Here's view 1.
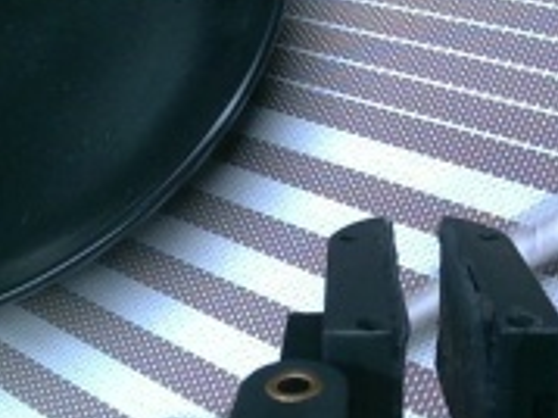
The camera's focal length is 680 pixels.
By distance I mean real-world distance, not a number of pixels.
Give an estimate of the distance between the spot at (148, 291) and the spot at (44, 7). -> 5.2 inches
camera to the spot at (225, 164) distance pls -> 8.5 inches
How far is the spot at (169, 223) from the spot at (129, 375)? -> 1.9 inches
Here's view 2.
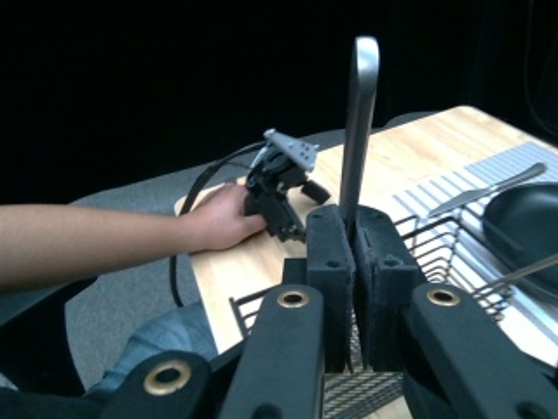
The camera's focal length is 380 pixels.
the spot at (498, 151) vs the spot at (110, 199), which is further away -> the spot at (110, 199)
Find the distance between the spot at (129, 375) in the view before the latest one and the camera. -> 7.5 inches
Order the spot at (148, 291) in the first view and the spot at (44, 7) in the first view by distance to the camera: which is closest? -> the spot at (148, 291) in the first view
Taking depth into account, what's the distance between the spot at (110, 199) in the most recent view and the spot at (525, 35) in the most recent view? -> 67.4 inches
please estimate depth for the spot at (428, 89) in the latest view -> 63.0 inches
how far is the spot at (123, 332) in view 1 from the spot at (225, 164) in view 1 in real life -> 2.3 inches
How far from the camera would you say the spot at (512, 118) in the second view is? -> 61.8 inches
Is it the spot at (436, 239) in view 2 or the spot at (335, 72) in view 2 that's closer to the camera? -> the spot at (436, 239) in view 2
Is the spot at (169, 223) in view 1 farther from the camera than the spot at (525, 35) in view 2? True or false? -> false
